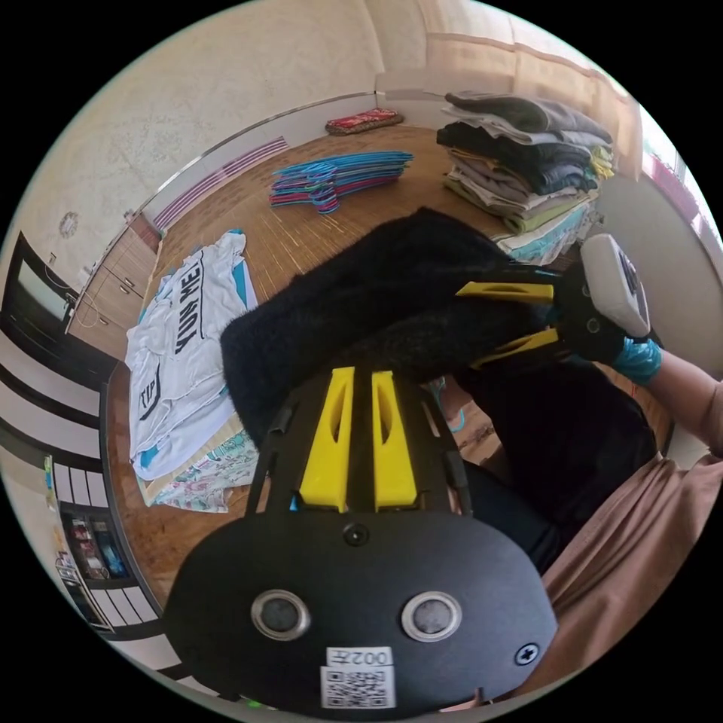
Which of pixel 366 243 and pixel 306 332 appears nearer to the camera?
pixel 306 332

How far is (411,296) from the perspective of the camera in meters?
0.276

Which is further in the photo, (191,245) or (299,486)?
(191,245)

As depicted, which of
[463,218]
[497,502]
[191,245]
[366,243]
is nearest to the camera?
[497,502]

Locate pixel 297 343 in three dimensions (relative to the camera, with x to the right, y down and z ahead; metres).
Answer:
(-0.095, -0.033, 0.289)

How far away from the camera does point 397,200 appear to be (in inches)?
19.27

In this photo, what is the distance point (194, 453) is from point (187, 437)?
0.116ft

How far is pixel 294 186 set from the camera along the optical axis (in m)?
0.524

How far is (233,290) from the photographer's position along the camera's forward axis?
0.449 meters

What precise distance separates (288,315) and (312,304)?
42mm

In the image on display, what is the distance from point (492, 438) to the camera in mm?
711

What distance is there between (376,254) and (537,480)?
0.413 metres

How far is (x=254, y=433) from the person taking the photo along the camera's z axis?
0.854ft

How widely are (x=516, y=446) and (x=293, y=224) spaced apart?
740mm

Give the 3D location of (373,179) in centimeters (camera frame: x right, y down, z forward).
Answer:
(2.9, -58.5, 51.3)

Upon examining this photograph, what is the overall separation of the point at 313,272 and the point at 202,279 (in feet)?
1.503

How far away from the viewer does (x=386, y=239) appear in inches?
13.39

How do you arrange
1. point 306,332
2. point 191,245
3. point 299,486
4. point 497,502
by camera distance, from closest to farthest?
point 299,486
point 497,502
point 306,332
point 191,245

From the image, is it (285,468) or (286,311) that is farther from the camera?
(286,311)

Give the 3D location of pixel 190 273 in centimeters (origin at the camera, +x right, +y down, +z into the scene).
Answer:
(-59.9, -32.0, 54.1)

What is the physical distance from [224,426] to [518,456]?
481 millimetres

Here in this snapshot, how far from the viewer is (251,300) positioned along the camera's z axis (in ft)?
1.377

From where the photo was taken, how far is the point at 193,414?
1.090 feet
